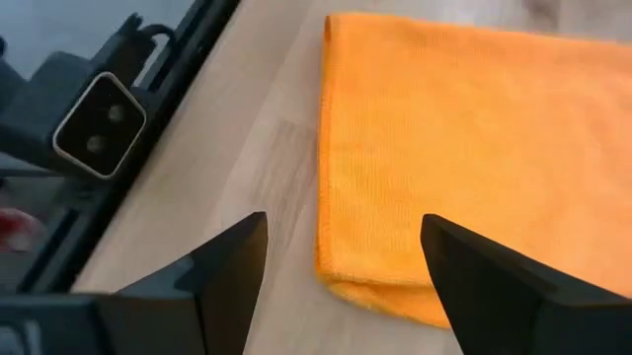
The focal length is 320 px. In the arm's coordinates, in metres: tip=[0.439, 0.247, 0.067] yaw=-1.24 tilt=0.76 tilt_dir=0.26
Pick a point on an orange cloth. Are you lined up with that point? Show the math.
Orange cloth: at (477, 114)
Going straight down, the gripper lands at: (330, 258)
Error right in the image ≈ 0.100 m
Error up in the image ≈ 0.098 m
Image right, in the arm's axes = (cos(yaw), sin(yaw)) = (cos(-1.24), sin(-1.24)) = (0.325, -0.946)
Image up, in the arm's axes = (-sin(yaw), cos(yaw)) = (0.946, 0.325)
Move = error right * image right + error up * image up = 0.100 * (0.325, -0.946) + 0.098 * (0.946, 0.325) = (0.125, -0.063) m
Target = tip + move = (0.439, 0.247) + (0.125, -0.063) = (0.564, 0.184) m
Length of the move = sqrt(0.125^2 + (-0.063)^2) = 0.140 m
Lined up (within 0.02 m)? 0.140 >= 0.02, so no
